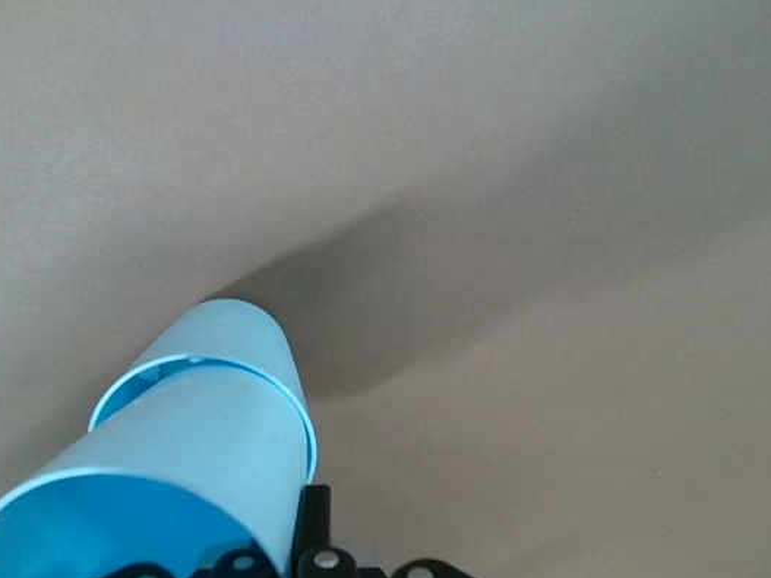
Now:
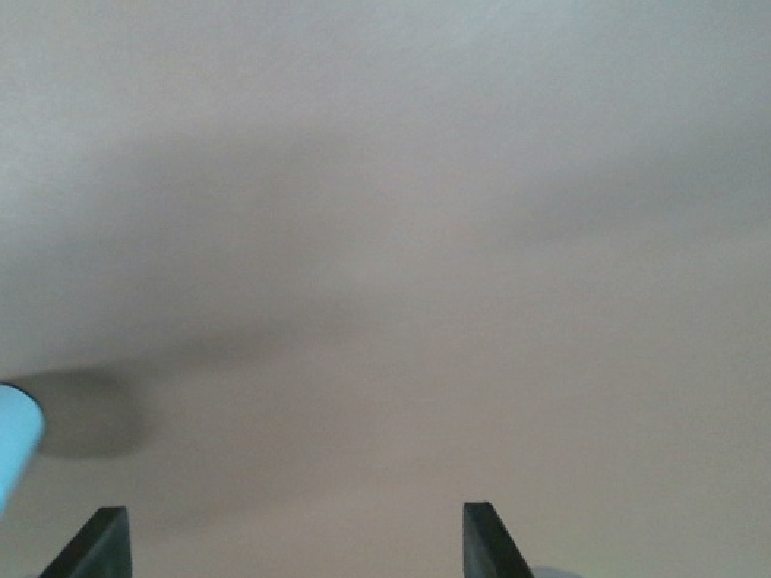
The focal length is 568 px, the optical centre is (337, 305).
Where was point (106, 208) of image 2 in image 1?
out of view
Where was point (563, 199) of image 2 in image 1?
out of view
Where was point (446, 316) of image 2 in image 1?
out of view
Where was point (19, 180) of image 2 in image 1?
out of view
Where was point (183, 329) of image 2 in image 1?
[489, 118]
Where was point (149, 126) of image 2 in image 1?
out of view
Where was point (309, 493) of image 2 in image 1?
[737, 362]
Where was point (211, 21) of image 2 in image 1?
out of view
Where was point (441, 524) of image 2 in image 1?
out of view
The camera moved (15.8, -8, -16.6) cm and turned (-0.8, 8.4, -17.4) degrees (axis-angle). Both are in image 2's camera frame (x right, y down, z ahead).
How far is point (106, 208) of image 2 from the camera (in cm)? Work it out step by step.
In image 1: out of view, so can't triangulate
Depth ≈ 36.8 cm
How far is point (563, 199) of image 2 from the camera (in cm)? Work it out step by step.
In image 1: out of view, so can't triangulate
Depth ≈ 36.8 cm
